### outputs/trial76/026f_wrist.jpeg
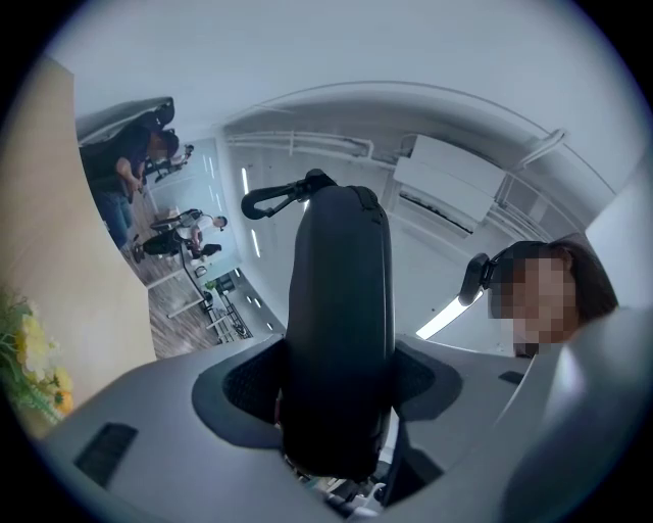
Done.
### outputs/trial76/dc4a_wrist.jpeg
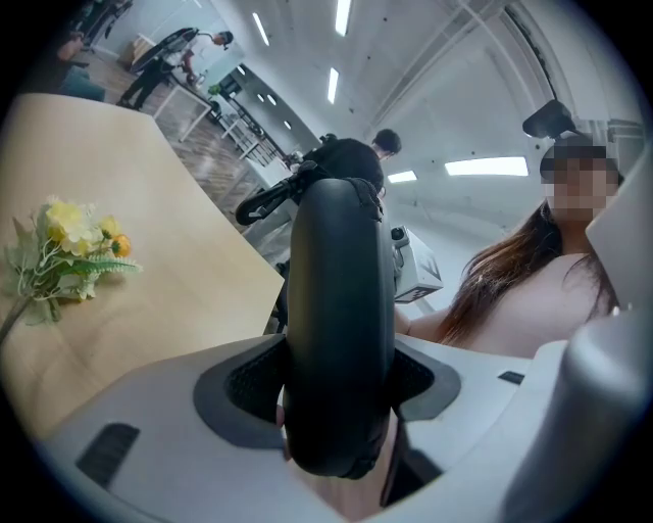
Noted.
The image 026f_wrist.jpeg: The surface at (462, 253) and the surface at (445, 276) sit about 0.74 m from each other.
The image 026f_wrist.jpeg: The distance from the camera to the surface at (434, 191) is 1.25 m.
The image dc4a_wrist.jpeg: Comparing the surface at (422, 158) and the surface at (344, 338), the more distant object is the surface at (422, 158).
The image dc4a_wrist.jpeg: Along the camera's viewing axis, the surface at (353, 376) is 0.06 m out.
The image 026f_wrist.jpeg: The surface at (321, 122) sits 2.15 m from the camera.
